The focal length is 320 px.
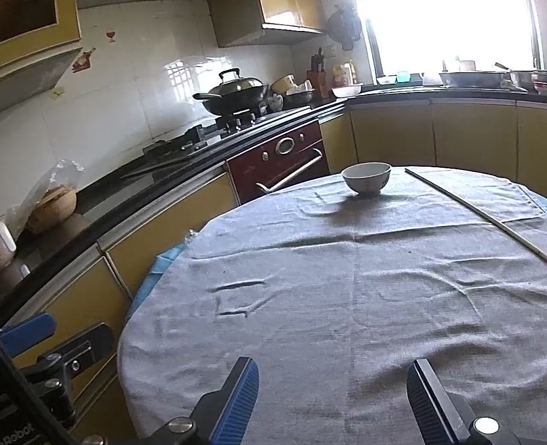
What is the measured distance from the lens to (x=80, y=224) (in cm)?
61.7

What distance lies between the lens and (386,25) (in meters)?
1.749

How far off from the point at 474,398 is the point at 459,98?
4.704 ft

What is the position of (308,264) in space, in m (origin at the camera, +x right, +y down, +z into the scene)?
(0.057, 0.067, 0.509)

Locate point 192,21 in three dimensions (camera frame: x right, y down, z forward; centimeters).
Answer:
(-45.7, -104.8, 137.5)

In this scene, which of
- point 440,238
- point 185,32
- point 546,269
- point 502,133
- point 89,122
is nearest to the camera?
point 546,269

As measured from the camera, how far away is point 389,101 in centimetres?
143.2

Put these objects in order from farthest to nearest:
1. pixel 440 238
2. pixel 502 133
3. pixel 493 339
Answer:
pixel 502 133
pixel 440 238
pixel 493 339

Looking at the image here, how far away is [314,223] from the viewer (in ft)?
2.097

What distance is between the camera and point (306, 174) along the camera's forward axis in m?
1.190

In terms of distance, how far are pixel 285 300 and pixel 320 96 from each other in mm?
1739

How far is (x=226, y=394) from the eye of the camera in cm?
9.0

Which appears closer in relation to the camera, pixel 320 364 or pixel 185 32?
pixel 320 364

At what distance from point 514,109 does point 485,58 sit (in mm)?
695

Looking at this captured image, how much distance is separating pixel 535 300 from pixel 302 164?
3.205ft

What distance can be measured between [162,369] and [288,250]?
30.0cm

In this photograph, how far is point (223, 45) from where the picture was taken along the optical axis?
152.7cm

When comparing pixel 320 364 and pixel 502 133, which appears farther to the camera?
pixel 502 133

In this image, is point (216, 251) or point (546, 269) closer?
point (546, 269)

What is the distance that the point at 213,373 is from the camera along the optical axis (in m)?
0.349

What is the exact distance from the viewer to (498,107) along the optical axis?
1.123 m

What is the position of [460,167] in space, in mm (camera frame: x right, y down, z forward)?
(884, -306, 1343)

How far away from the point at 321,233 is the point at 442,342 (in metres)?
0.334
